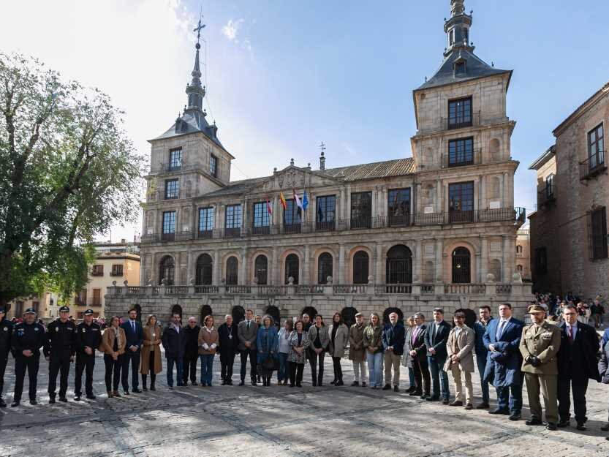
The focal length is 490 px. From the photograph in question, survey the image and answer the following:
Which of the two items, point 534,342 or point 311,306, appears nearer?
point 534,342

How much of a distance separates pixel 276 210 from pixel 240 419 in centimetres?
2607

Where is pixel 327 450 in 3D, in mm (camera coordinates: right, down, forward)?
(258, 2534, 5594)

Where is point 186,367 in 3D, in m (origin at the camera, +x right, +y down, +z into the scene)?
(-2.57, 3.00, 10.40)

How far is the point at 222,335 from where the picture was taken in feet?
35.4

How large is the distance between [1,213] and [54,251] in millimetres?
2105

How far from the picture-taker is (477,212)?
27.6 meters

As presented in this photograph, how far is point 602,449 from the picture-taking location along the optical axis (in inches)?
231

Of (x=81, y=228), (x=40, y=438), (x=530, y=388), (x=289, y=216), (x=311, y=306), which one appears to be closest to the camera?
(x=40, y=438)

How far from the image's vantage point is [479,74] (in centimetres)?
2931

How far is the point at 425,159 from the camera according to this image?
29592 mm

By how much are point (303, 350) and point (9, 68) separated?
1452cm

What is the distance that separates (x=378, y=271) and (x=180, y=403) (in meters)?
21.9

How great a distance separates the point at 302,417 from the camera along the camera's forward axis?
7.29m

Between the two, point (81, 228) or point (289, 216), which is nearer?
point (81, 228)

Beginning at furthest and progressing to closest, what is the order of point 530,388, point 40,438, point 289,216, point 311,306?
point 289,216
point 311,306
point 530,388
point 40,438

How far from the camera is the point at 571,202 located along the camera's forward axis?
27.5 meters

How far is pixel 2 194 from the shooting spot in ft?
50.6

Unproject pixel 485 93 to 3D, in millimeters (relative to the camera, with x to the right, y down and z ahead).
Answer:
(10394, -7755, 28874)

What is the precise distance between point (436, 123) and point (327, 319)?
13445 millimetres

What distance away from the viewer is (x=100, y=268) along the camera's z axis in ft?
150

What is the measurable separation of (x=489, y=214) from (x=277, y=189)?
13.3 metres

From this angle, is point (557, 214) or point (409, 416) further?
point (557, 214)
